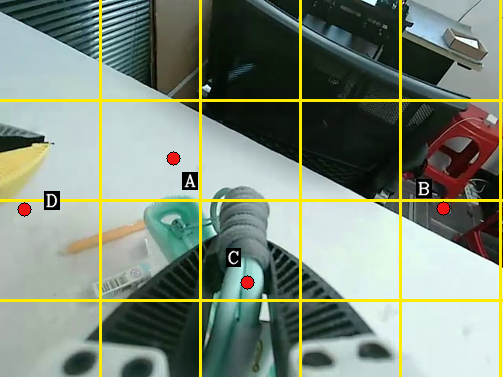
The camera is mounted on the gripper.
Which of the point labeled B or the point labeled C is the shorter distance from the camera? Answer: the point labeled C
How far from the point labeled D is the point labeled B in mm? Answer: ~1938 mm
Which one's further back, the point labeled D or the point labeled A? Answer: the point labeled A
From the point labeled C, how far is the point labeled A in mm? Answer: ~414 mm
